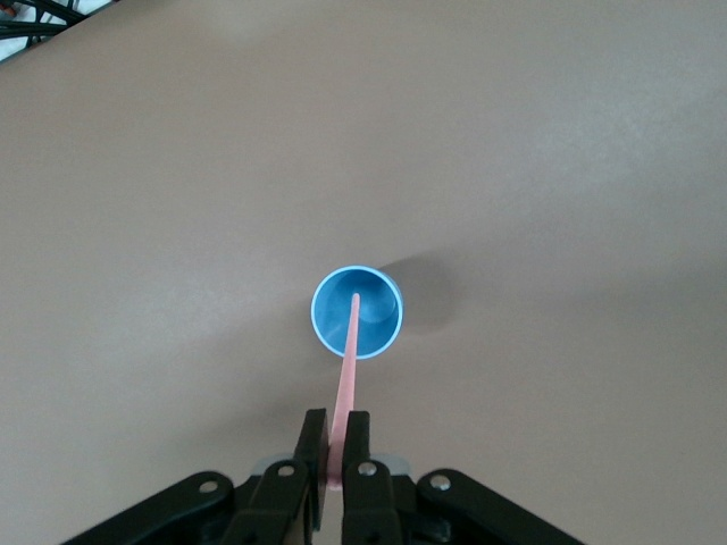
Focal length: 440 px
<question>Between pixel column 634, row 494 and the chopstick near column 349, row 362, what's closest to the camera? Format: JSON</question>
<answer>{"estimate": "chopstick near column 349, row 362"}</answer>
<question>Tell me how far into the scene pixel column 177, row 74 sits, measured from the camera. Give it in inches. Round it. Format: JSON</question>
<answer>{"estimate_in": 19}</answer>
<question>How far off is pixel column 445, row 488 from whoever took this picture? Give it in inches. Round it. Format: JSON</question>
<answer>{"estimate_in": 4}</answer>
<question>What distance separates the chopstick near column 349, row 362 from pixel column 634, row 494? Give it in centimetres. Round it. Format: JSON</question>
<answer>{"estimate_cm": 39}</answer>
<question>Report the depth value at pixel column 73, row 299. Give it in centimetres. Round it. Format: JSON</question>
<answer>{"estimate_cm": 52}</answer>
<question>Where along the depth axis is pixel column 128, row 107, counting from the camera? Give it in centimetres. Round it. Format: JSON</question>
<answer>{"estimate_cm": 50}</answer>
